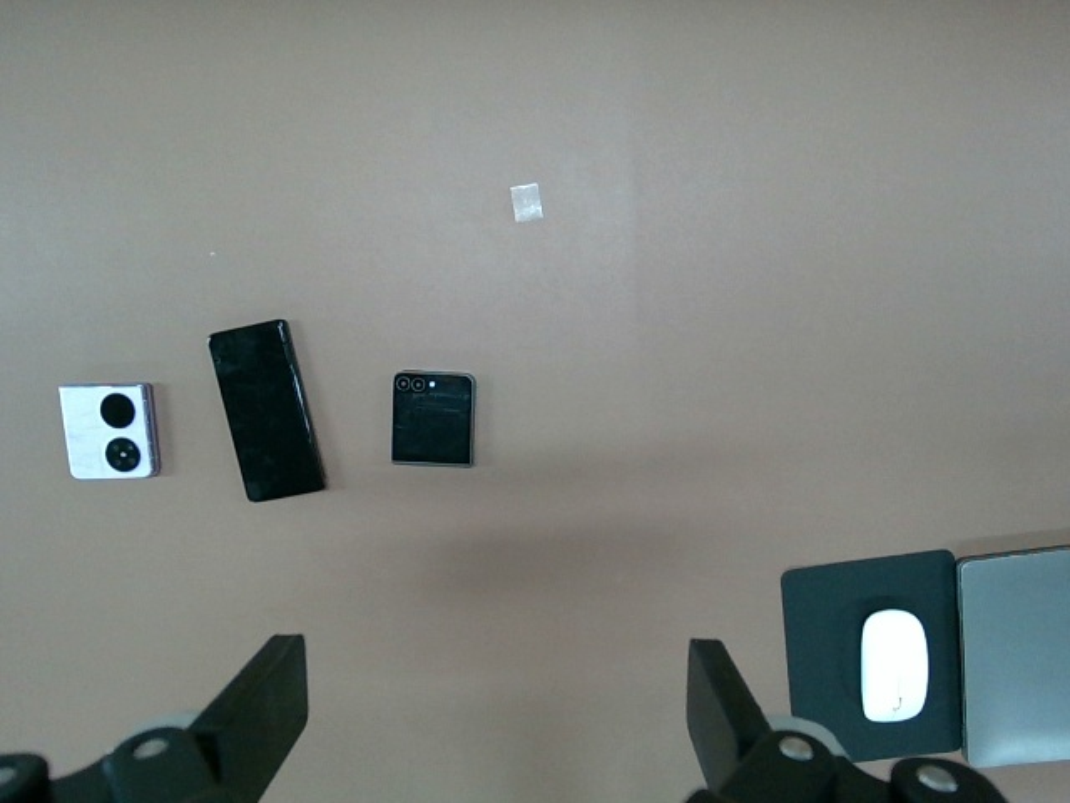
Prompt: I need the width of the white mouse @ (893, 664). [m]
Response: approx. 0.060 m

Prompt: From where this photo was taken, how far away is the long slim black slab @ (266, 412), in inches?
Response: approx. 22.7 in

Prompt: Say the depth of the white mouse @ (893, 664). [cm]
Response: approx. 59.6 cm

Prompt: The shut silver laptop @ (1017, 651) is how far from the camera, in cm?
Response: approx. 59.8 cm

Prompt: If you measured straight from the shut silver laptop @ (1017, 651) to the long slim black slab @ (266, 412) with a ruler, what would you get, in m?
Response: approx. 0.724 m

